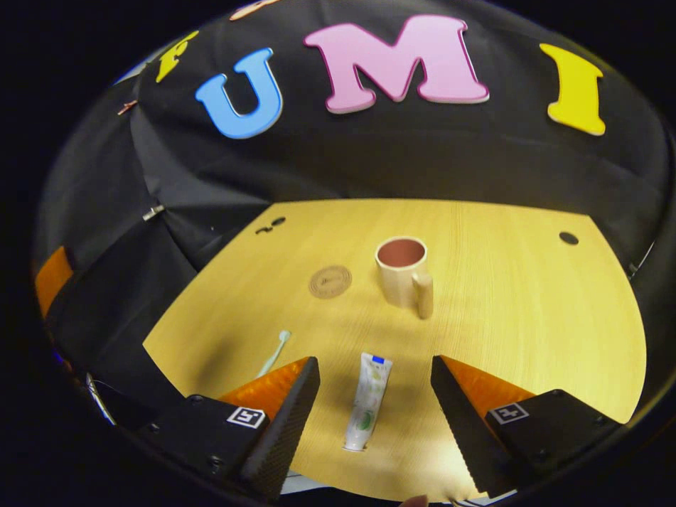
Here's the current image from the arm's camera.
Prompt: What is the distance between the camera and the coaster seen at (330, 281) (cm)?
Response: about 46cm

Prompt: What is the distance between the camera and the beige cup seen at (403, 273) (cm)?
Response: about 31cm

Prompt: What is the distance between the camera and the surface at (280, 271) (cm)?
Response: about 54cm

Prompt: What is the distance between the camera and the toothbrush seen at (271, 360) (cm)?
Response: about 33cm

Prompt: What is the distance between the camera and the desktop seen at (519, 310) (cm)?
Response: about 27cm

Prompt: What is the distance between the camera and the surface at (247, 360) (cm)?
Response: about 34cm

